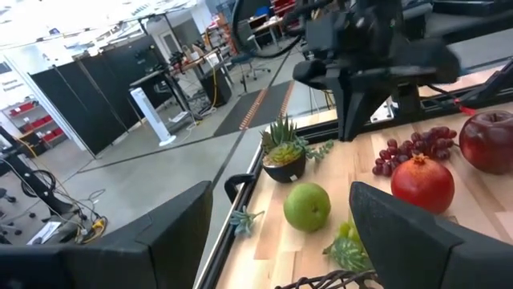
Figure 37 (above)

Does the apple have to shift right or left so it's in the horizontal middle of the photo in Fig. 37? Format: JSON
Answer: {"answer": "left"}
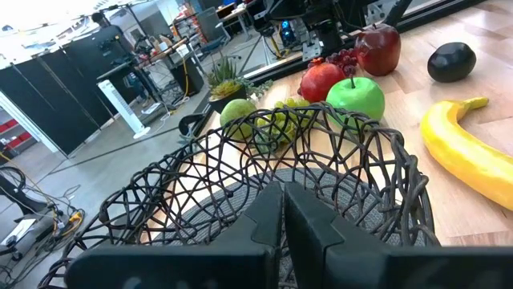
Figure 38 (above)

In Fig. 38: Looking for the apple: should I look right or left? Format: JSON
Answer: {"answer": "right"}
